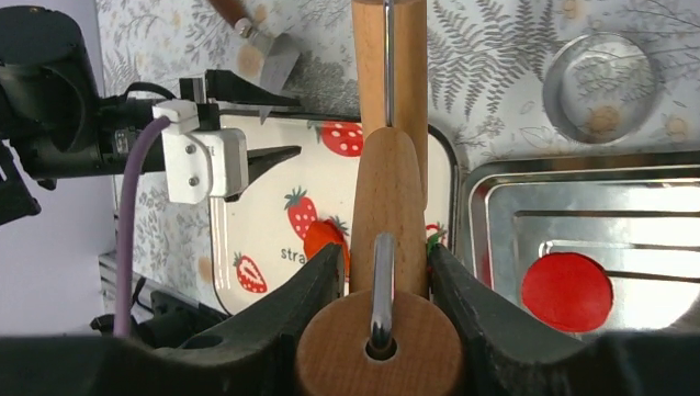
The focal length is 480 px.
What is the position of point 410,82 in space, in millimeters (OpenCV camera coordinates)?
(25, -48, 194)

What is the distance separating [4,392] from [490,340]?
2.38 inches

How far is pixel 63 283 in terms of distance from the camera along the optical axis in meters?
0.90

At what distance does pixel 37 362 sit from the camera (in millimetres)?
35

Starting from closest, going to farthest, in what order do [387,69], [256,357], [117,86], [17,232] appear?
[256,357]
[387,69]
[117,86]
[17,232]

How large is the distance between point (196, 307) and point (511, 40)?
578mm

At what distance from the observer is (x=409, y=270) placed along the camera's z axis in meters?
0.12

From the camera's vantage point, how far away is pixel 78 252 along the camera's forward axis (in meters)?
0.91

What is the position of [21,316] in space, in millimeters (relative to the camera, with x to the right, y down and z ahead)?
(-562, 203, 856)

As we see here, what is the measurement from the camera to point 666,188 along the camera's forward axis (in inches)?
11.57

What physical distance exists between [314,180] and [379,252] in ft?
1.34

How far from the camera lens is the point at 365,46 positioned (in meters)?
0.19

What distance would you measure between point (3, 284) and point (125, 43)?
0.46m

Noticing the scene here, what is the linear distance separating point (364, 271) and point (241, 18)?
0.47 m

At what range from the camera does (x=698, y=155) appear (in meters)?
0.28

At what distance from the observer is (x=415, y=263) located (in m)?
0.13

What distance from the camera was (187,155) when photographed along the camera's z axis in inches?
11.70

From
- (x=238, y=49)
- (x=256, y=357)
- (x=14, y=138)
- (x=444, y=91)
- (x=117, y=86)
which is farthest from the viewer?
(x=117, y=86)

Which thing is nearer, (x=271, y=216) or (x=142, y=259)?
(x=271, y=216)

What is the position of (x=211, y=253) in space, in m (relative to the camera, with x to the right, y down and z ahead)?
(-0.190, 0.077, 0.672)

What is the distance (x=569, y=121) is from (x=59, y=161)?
1.185 ft

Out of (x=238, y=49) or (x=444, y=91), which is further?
(x=238, y=49)

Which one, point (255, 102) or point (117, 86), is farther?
point (117, 86)
